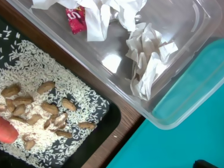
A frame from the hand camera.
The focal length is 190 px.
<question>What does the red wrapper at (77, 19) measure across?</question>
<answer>roughly 2.0 centimetres</answer>
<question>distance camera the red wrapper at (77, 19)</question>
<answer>roughly 22.7 centimetres</answer>
